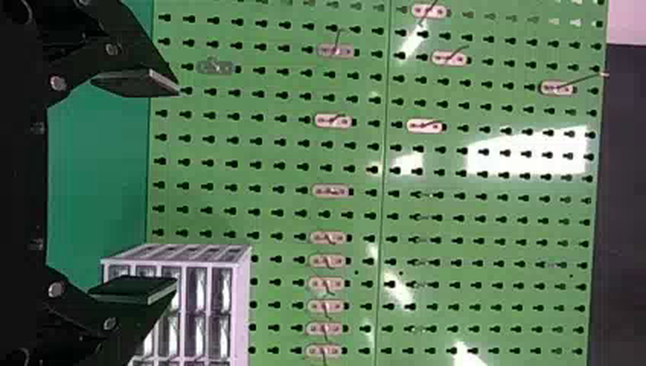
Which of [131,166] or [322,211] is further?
[322,211]

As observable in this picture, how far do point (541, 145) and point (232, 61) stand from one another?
27.45 inches

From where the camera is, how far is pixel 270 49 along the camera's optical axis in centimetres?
68.7

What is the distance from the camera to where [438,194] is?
0.728 meters

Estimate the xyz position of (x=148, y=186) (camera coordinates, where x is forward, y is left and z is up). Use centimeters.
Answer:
(67.8, 36.0, -0.3)

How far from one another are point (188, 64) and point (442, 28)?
1.812 feet

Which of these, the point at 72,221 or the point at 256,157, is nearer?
the point at 72,221

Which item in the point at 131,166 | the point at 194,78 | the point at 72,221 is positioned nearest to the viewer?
the point at 72,221

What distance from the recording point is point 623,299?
32.29 inches

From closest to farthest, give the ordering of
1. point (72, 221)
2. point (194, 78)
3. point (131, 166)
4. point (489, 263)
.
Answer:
1. point (72, 221)
2. point (131, 166)
3. point (194, 78)
4. point (489, 263)

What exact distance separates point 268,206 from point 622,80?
0.894 m

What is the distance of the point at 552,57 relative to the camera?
72.3 cm

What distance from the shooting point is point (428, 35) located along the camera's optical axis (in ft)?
2.325

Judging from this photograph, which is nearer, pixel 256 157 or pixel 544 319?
pixel 256 157

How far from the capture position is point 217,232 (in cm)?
68.9

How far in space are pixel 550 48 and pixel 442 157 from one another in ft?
1.139

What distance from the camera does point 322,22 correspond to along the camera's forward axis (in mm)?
693

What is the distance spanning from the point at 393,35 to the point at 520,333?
0.716 meters

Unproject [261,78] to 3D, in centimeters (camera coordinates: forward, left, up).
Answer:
(68.7, 12.7, 22.3)

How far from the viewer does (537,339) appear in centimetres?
73.7

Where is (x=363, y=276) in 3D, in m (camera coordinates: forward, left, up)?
(0.709, -0.089, -0.197)

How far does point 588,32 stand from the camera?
72.7 centimetres

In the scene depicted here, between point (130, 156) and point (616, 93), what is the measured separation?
109.6cm
